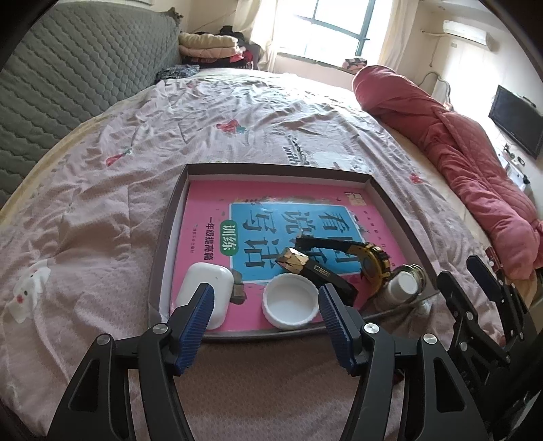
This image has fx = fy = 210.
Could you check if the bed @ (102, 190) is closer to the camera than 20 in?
yep
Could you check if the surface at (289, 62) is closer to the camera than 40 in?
nope
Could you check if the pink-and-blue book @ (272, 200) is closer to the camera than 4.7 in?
nope
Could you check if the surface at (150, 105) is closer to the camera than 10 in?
nope
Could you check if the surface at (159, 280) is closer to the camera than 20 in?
yep
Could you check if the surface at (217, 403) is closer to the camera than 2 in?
nope
